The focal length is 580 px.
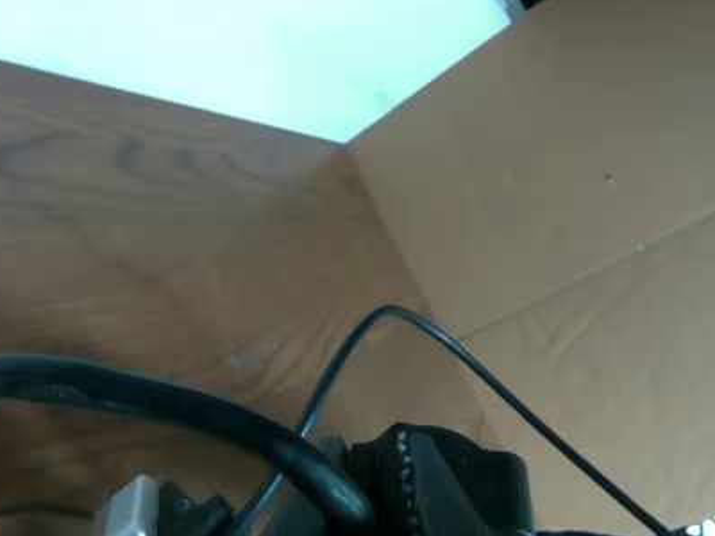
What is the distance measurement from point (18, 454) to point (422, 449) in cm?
35.6

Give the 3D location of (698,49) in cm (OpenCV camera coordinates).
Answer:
(48.7, -31.3, 80.3)

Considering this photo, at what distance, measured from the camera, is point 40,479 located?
1.178 feet

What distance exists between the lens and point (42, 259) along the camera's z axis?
1.424 ft

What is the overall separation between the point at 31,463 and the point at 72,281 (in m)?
0.14

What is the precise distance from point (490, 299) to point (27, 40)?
0.74 m

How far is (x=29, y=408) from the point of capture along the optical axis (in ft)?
1.23

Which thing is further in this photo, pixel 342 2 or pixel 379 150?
pixel 379 150

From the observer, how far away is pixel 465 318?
3.279 feet

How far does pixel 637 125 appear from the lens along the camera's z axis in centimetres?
84.9

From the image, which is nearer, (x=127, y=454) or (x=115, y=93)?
(x=127, y=454)

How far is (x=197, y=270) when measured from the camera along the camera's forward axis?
571mm

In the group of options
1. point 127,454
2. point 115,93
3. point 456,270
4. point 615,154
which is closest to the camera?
point 127,454

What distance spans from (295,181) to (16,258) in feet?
1.51

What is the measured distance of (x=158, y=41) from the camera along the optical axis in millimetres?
566

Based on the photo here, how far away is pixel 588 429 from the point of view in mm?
931

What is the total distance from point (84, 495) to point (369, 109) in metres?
0.74

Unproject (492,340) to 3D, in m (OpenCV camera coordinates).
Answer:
(0.230, 0.123, 0.983)

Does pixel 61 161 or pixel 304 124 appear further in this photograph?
pixel 304 124

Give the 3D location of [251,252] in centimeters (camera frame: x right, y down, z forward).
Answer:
(-11.9, -1.7, 66.0)

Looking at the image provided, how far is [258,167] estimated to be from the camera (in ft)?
2.52

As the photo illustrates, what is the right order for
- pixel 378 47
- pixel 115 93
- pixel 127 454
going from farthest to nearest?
pixel 378 47
pixel 115 93
pixel 127 454

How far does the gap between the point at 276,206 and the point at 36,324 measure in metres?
0.39
